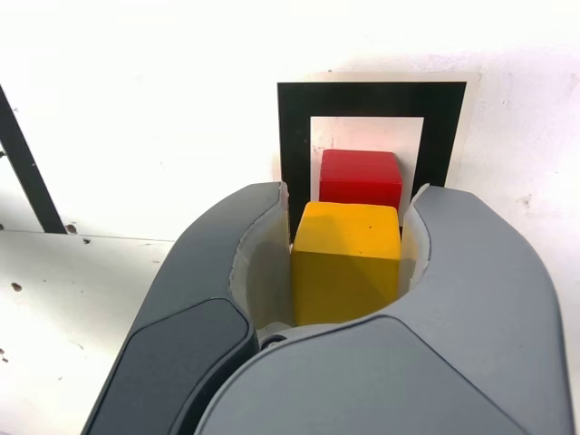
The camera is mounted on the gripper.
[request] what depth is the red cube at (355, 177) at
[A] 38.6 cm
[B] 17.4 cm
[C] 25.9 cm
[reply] B
